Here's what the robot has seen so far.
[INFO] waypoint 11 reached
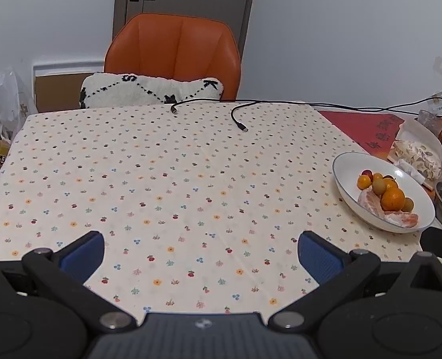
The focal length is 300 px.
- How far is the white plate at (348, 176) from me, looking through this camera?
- 49.3 centimeters
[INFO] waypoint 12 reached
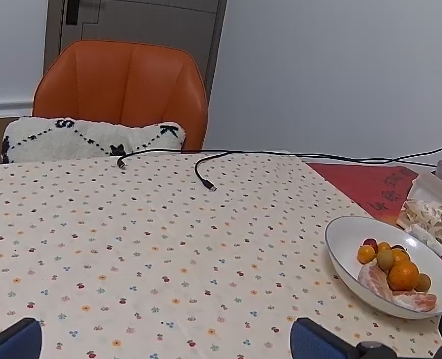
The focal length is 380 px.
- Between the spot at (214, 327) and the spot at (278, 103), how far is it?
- 137.9 centimeters
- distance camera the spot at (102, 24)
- 163.3 centimeters
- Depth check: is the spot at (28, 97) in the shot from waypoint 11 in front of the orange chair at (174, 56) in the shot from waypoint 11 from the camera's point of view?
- no
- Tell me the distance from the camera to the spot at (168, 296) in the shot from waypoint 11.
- 27.2 centimeters
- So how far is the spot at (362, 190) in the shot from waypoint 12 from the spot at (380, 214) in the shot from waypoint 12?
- 10.4 centimeters
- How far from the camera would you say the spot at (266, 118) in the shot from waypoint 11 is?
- 67.1 centimeters
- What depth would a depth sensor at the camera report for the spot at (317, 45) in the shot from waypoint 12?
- 138.9 centimeters
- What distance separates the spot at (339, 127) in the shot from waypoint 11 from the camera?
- 72.1 centimeters
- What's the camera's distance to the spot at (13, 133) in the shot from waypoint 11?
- 130.3 centimeters
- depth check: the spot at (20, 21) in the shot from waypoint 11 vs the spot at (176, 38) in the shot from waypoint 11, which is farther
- the spot at (20, 21) in the shot from waypoint 11
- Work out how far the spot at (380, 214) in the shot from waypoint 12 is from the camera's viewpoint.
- 68.2 centimeters
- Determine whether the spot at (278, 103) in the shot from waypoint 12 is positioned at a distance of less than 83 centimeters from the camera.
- no
